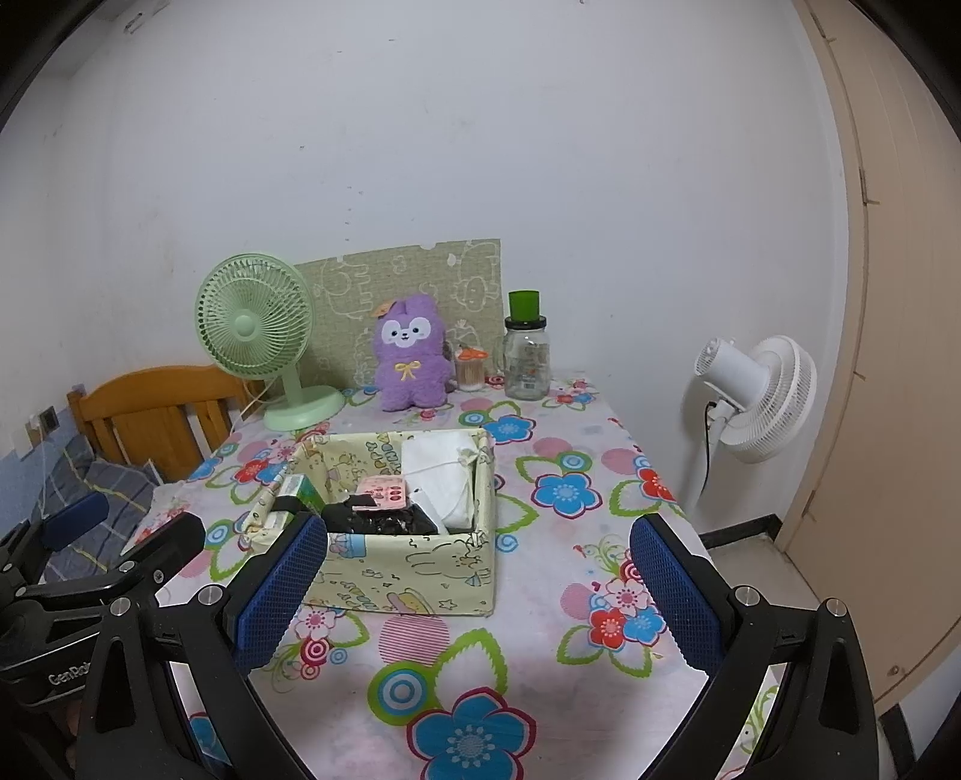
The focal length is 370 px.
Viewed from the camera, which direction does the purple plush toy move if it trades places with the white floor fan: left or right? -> Right
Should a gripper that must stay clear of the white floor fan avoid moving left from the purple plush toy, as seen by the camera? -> No
